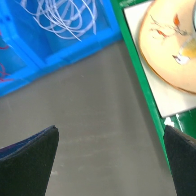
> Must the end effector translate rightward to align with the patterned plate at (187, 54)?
Yes.
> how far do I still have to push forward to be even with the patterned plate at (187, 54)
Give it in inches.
~7.2 inches.
